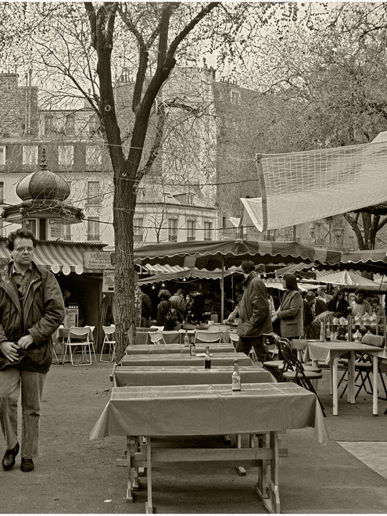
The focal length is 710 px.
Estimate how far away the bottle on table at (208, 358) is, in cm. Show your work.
Edges: (207, 346), (207, 369)
True size ≈ 22.6 cm
Apparent size = 369 − 346 = 23 px
Distance from the camera = focal length × true size / apparent size = 710 × 22.6 / 23 = 697.7 cm
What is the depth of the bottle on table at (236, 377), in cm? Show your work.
Edges: (236, 360), (236, 391)
True size ≈ 23.9 cm
Apparent size = 391 − 360 = 31 px
Distance from the camera = focal length × true size / apparent size = 710 × 23.9 / 31 = 547.4 cm
